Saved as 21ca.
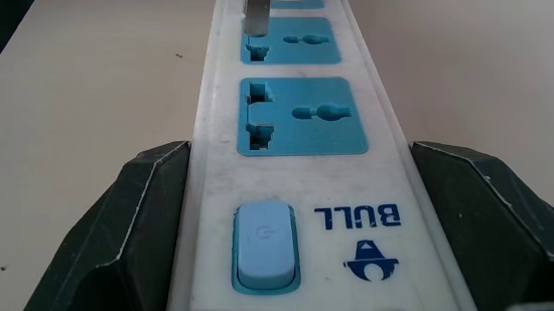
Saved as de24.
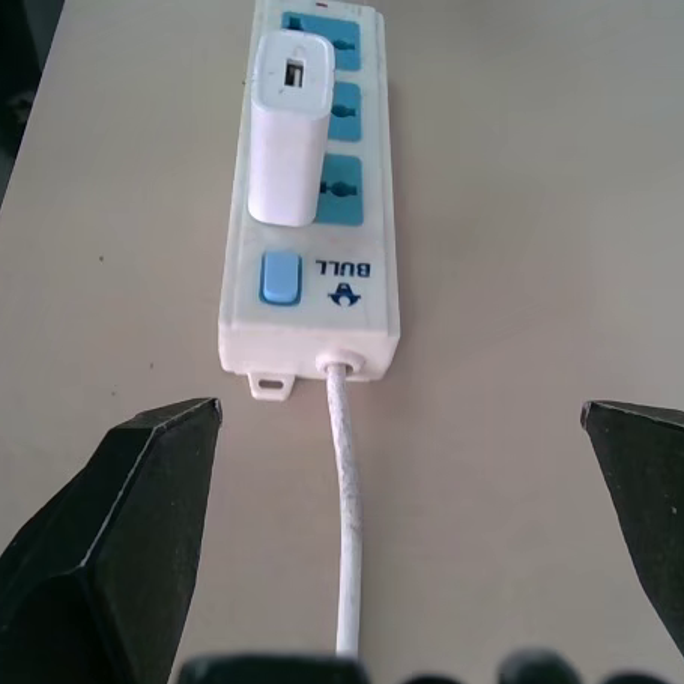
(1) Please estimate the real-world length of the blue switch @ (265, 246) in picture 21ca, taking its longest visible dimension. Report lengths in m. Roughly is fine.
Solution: Maybe 0.02 meters.
